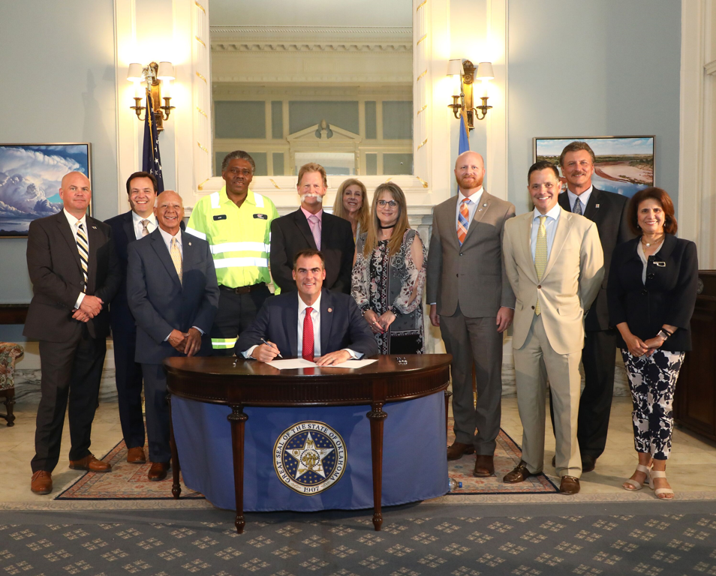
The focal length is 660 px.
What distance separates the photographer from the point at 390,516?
10.3 feet

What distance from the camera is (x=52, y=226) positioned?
3660mm

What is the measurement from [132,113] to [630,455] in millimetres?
4848

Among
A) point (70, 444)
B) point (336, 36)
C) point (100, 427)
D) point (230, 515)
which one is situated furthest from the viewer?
point (336, 36)

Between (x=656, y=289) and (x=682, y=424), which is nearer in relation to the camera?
(x=656, y=289)

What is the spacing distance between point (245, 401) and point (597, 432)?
2.18 meters

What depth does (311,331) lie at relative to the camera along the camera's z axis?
10.9 ft

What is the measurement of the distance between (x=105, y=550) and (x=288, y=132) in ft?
14.0

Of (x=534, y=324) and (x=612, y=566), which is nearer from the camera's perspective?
(x=612, y=566)

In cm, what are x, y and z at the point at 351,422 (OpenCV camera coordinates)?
(-3, 61, 298)

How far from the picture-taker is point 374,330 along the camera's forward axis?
386 cm

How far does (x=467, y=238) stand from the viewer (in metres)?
3.79

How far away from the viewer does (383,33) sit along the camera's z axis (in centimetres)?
611

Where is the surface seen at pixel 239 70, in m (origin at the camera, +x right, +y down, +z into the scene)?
(-1.11, -2.05, 6.15)

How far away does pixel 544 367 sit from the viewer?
141 inches

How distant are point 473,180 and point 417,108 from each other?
8.06 feet

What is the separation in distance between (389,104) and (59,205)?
10.3 ft

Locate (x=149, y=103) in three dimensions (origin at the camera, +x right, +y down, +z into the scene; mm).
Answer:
(-1759, -1562, 5531)

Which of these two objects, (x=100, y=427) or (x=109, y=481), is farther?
(x=100, y=427)

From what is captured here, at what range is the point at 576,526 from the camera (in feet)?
9.91

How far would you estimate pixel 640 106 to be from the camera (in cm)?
586

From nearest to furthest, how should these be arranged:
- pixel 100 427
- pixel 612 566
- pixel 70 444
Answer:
pixel 612 566
pixel 70 444
pixel 100 427

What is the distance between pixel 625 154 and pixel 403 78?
2.13 metres
